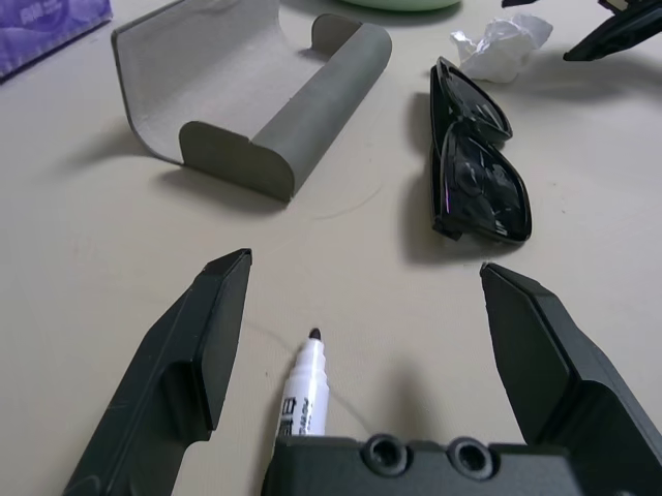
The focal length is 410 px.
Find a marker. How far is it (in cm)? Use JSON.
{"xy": [304, 384], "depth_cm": 12.8}
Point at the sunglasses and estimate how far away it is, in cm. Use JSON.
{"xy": [476, 176], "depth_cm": 18.9}
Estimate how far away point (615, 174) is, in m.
0.238
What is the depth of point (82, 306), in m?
0.148
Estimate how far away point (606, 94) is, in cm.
30.0
